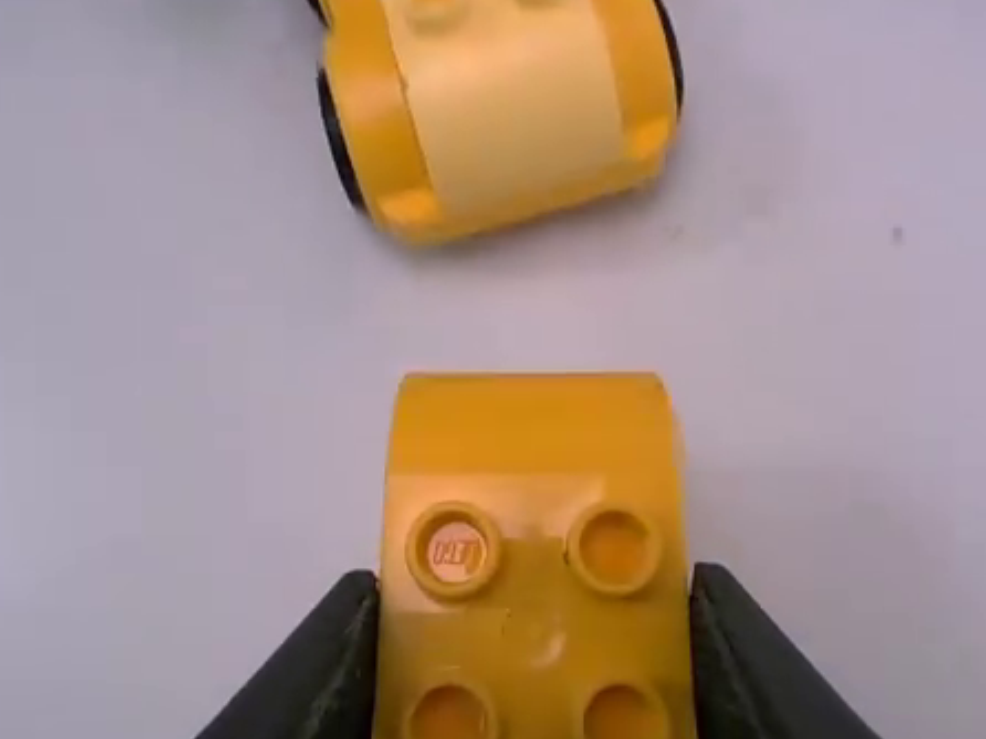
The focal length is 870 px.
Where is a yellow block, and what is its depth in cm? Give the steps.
Pixel: (533, 627)
Endpoints: (383, 597), (686, 597)
Apparent span = 686 - 383 = 303 px
Physical span ≈ 3.0 cm
Distance = focal length · physical span / apparent span = 870 · 3.0 / 303 = 8.6 cm
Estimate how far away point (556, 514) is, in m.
0.089
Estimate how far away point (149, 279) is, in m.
0.164
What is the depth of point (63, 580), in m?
0.143
